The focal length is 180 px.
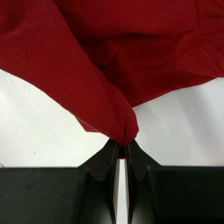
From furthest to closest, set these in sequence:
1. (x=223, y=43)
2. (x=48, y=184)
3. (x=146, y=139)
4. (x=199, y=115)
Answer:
1. (x=146, y=139)
2. (x=199, y=115)
3. (x=223, y=43)
4. (x=48, y=184)

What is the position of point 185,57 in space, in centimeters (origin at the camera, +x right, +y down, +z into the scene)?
(9.7, -7.2, 23.9)

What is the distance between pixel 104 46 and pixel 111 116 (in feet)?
0.488

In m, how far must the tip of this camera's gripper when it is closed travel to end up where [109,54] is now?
0.147

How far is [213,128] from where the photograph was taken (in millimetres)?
276

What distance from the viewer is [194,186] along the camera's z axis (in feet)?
0.100

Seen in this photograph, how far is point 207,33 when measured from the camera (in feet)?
0.726

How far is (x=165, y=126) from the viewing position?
11.50 inches

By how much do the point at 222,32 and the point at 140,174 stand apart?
0.753 feet

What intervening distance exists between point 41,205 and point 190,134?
29.2cm

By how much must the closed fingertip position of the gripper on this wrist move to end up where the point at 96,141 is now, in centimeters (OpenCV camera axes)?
(-3.5, 3.2, 18.2)

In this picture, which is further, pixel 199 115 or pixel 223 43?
pixel 199 115

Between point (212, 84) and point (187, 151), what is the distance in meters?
0.117

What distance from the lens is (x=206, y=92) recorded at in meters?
0.257

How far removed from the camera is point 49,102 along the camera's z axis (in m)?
0.320

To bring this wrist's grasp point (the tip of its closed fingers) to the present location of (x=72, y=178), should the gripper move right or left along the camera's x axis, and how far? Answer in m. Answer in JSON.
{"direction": "left", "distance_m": 0.017}

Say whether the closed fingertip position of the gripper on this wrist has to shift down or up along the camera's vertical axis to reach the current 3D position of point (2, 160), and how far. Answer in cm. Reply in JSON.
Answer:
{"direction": "down", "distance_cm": 8.3}

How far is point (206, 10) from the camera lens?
209 millimetres

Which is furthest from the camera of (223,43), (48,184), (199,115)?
(199,115)

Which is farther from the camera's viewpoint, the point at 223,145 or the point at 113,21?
the point at 223,145

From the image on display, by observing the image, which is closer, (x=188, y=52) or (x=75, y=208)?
(x=75, y=208)

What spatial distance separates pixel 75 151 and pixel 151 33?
24.1cm

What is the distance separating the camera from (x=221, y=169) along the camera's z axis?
0.032m

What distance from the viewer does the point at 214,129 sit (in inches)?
10.86

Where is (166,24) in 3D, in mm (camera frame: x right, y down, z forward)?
(65, -106, 217)

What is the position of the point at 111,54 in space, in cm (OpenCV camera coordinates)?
(-0.1, -8.0, 25.5)

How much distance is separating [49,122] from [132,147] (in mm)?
258
